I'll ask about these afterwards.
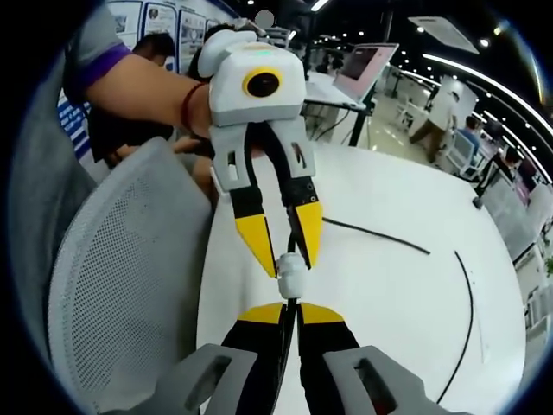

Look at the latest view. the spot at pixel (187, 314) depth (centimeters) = 20.6
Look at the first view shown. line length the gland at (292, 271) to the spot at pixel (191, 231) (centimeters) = 20.6
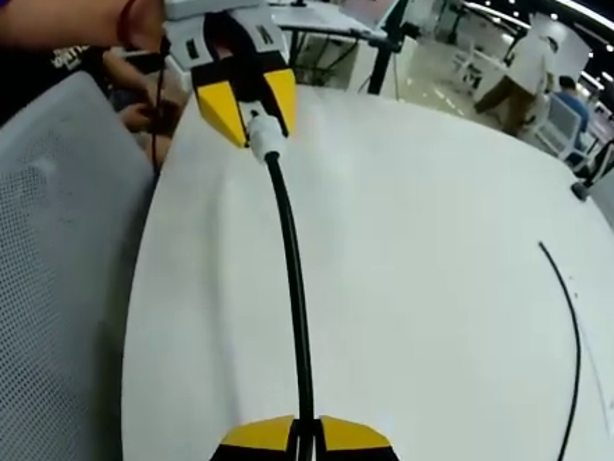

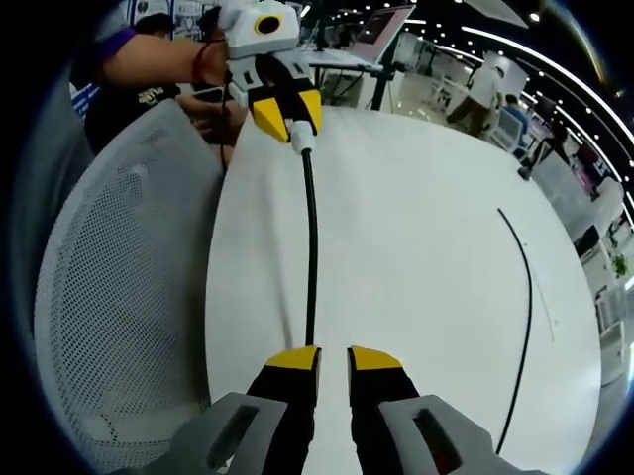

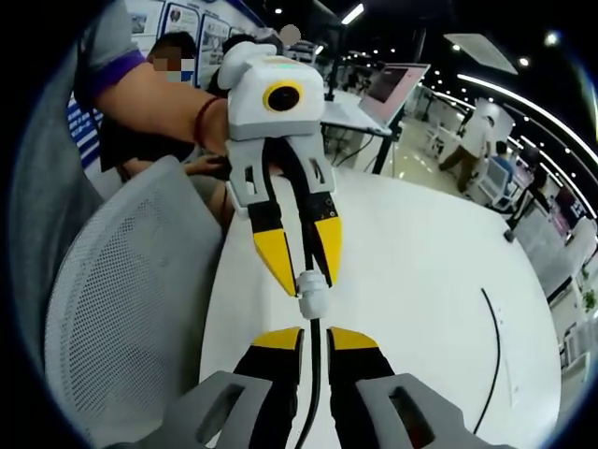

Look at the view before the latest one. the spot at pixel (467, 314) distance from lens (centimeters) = 22.2
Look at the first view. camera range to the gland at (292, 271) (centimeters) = 12.2
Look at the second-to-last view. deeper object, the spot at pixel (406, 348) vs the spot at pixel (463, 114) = spot at pixel (463, 114)
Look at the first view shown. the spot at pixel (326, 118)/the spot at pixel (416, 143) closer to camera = spot at pixel (326, 118)
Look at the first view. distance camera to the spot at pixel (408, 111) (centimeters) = 293.5
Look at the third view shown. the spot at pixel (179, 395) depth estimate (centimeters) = 12.8
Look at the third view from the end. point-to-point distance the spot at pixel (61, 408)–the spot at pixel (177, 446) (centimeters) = 9.2
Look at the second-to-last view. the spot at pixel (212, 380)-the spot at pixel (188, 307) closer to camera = spot at pixel (212, 380)
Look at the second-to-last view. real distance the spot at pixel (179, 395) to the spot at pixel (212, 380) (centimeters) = 4.3
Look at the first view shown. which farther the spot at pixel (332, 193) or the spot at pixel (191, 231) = spot at pixel (332, 193)
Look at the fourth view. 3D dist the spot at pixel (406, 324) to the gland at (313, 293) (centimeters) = 22.4
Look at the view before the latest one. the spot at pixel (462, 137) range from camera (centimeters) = 57.0
